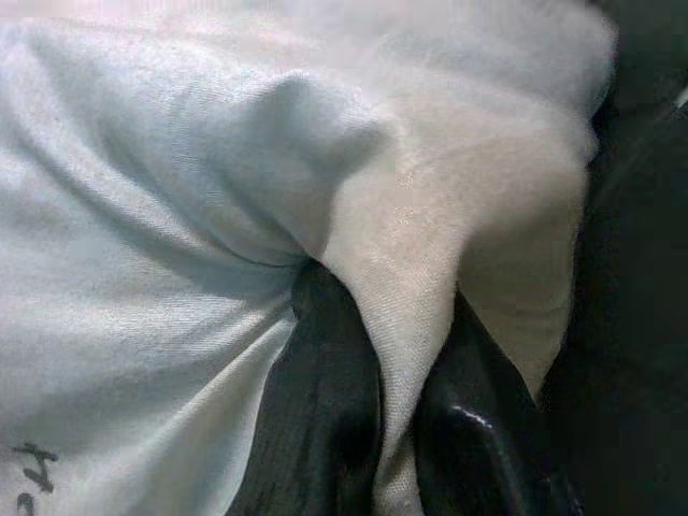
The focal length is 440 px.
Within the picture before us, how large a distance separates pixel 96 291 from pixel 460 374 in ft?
0.257

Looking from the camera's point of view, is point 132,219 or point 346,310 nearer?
point 346,310

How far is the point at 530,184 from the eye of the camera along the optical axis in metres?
0.071

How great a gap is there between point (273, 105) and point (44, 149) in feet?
0.178

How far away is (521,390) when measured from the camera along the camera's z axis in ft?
0.197

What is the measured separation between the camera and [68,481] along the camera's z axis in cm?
9.3

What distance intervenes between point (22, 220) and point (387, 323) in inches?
3.42

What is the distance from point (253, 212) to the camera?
0.280 feet

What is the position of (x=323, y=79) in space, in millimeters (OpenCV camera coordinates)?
(-3, -29, 72)

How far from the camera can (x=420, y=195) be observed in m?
0.064

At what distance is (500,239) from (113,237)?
7.8cm

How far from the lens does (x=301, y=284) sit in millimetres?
81

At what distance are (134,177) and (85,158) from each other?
0.012 meters

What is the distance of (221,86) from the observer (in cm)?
7.5

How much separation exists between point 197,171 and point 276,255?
0.023 metres

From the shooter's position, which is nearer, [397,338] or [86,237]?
[397,338]

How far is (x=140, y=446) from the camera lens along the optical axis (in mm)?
92

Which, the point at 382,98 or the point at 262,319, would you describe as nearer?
the point at 382,98

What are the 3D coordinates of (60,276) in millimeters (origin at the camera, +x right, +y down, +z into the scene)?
(-62, 5, 96)

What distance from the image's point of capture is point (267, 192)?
0.081 metres

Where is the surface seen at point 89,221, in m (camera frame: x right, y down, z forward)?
(-0.055, -0.007, 0.095)
